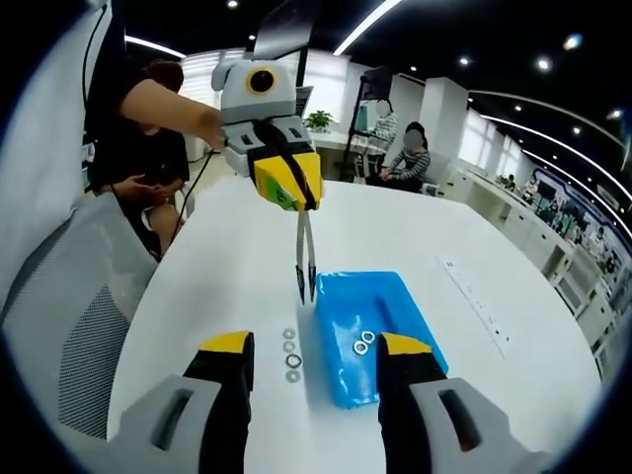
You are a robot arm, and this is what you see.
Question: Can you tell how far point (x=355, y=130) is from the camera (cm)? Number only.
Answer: 169.2

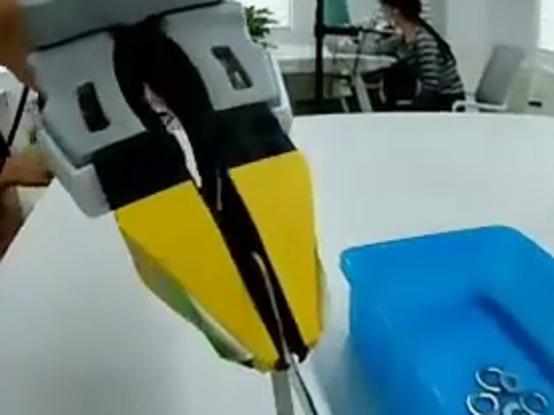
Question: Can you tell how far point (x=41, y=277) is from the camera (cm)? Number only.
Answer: 30.4

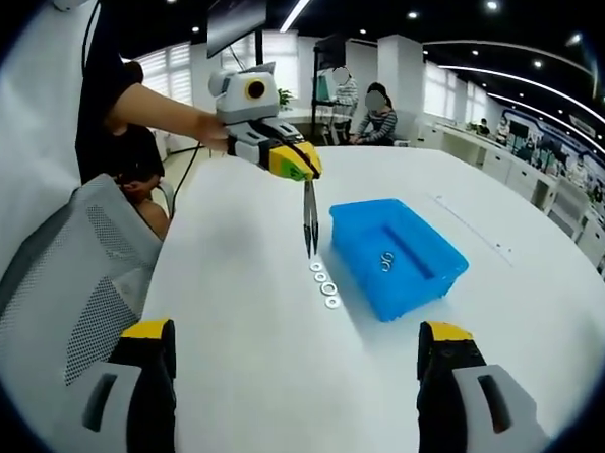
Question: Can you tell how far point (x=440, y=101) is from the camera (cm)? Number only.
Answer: 384.2

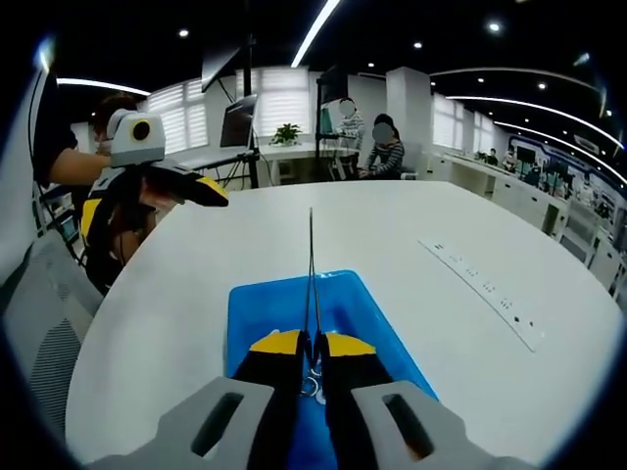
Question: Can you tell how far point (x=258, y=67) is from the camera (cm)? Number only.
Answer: 303.6

